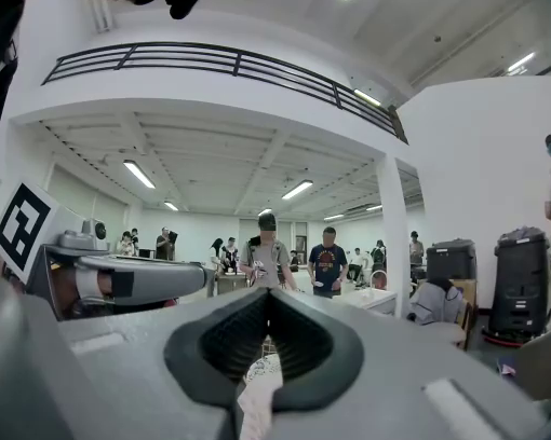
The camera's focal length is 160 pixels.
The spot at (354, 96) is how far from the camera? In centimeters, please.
229.8 cm
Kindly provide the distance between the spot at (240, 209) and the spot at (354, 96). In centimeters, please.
440.4 cm
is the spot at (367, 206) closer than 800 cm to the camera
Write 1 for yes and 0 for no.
1
